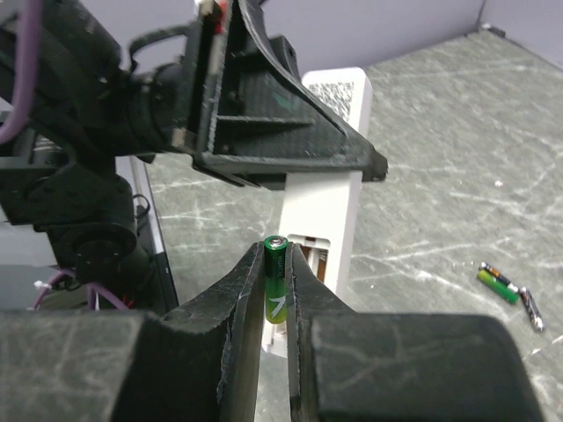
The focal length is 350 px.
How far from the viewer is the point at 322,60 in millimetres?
637

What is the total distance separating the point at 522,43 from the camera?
26.55 inches

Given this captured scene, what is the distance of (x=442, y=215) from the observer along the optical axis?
434mm

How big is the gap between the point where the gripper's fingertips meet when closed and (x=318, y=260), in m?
0.032

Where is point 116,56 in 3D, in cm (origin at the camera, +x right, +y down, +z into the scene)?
(-10.2, -9.1, 20.4)

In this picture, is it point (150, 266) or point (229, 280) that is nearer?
point (229, 280)

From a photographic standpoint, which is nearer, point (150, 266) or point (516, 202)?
point (150, 266)

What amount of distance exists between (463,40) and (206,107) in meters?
0.693

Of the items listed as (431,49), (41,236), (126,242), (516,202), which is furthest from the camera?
(431,49)

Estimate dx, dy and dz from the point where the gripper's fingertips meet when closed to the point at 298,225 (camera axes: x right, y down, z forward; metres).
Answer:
(0.011, -0.010, 0.029)

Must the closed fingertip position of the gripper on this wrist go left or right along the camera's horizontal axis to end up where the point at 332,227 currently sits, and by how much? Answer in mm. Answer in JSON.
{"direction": "right", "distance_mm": 27}

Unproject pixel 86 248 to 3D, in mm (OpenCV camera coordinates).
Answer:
(-171, 33, 291)

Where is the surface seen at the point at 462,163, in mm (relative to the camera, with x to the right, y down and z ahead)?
(245, -63, 484)

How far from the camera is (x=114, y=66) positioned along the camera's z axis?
204mm

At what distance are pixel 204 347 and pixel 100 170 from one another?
0.785 feet

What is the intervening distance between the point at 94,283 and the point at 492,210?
0.462m

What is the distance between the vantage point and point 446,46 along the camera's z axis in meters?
0.669

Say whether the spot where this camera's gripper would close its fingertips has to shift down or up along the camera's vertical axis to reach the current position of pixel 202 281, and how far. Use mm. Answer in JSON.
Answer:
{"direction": "down", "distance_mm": 66}

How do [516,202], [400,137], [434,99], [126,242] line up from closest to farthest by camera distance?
[126,242] < [516,202] < [400,137] < [434,99]

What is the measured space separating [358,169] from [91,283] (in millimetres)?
294

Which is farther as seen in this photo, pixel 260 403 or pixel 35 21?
pixel 260 403

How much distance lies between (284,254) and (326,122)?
7.0cm

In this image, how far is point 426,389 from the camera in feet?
0.099

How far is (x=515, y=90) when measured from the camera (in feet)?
1.885

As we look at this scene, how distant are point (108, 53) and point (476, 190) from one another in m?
0.441

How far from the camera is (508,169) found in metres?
0.472

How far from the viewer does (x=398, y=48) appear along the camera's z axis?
697 millimetres
